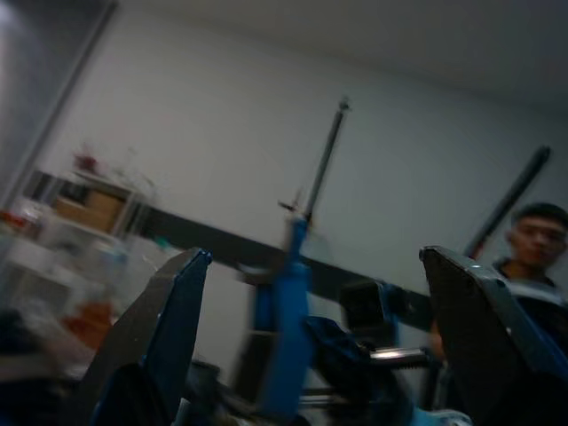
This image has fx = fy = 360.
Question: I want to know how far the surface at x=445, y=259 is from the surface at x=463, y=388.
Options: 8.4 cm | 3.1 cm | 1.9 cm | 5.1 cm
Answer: 3.1 cm

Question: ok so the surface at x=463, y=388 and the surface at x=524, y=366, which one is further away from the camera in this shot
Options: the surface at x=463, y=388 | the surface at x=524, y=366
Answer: the surface at x=463, y=388

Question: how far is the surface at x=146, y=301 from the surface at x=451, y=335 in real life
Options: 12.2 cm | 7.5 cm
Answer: 7.5 cm

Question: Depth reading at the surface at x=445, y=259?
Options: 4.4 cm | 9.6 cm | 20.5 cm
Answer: 9.6 cm

